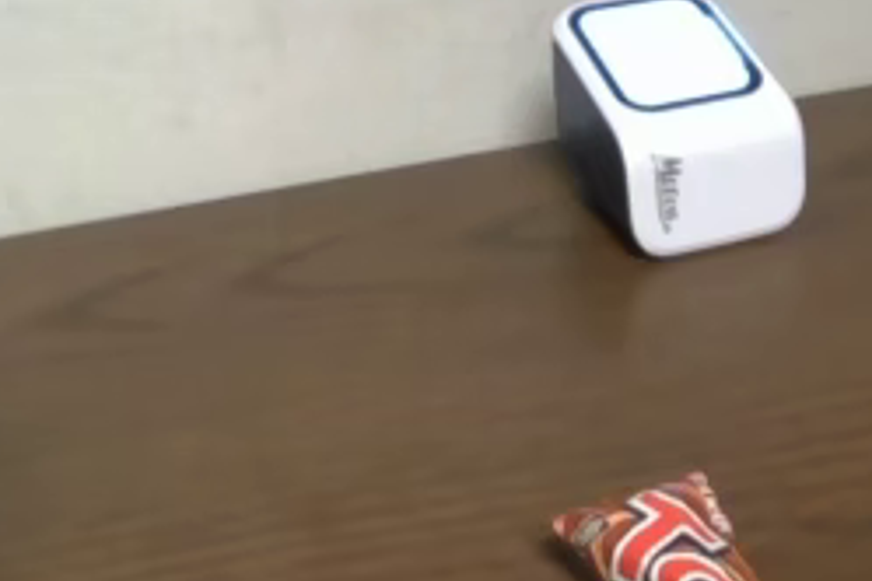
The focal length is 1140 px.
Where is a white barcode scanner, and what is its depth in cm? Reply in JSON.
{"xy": [677, 117], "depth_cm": 49.6}
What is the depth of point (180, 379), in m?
0.458
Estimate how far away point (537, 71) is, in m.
0.624
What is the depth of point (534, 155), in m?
0.631
